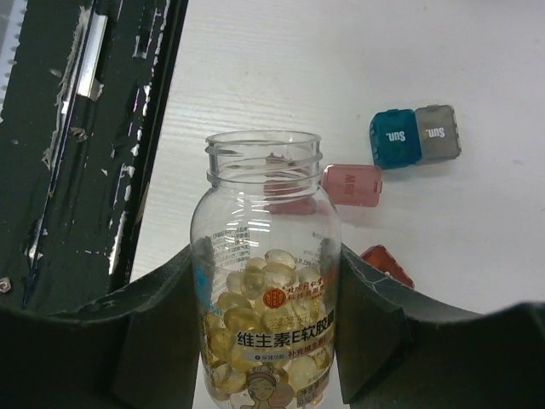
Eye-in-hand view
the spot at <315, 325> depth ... 10.3 cm.
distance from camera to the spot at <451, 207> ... 24.7 cm.
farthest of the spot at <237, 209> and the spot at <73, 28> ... The spot at <73, 28>.
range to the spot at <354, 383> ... 9.7 cm.
